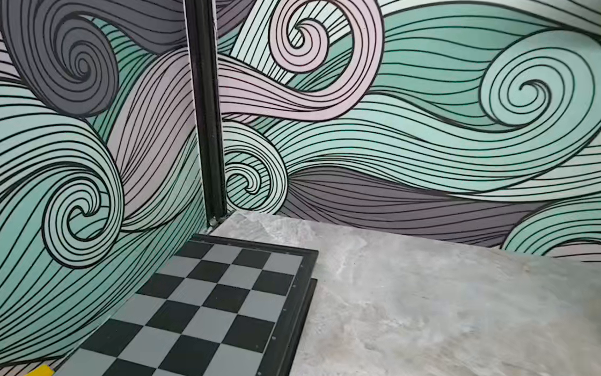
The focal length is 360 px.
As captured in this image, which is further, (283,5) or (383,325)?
(283,5)

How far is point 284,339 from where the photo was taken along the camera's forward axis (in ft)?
0.935

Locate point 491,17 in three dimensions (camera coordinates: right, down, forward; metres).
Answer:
(0.229, -0.191, 0.481)

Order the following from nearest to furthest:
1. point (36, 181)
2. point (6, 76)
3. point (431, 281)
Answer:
point (6, 76), point (36, 181), point (431, 281)

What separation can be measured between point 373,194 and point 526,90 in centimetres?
22.6

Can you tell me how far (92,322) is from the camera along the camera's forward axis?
15.17 inches

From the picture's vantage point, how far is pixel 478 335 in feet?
1.163

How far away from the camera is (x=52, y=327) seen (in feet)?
1.109

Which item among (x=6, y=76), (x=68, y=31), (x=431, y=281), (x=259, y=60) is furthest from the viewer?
(x=259, y=60)

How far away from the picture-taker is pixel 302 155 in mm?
592

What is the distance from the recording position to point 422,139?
542mm

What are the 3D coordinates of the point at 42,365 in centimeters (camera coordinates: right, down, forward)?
(-26.6, 17.1, 33.5)

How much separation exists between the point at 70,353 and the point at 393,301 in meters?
0.360

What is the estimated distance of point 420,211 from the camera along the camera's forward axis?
0.565m

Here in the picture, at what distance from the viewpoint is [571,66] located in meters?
0.472

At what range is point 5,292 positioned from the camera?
0.293m

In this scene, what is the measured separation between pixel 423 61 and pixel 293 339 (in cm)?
38.1

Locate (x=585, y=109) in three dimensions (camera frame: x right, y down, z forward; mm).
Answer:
(339, -85, 479)

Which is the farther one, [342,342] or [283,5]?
[283,5]

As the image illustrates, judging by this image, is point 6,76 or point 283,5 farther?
point 283,5

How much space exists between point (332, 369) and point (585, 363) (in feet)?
0.723

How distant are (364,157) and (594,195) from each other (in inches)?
11.39

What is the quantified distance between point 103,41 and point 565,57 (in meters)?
0.528
